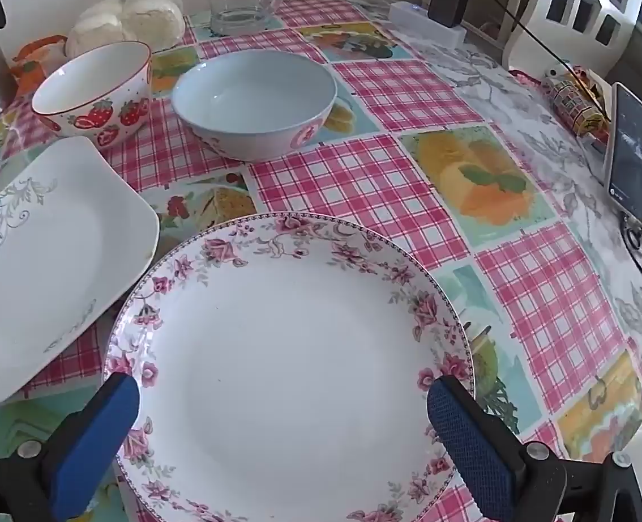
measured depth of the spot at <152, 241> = 16.9cm.
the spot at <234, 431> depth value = 15.1cm.
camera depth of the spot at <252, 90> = 24.6cm.
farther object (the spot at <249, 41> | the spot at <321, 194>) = The spot at <249, 41>.
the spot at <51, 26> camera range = 32.9cm.
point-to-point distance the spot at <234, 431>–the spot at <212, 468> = 2.2cm.
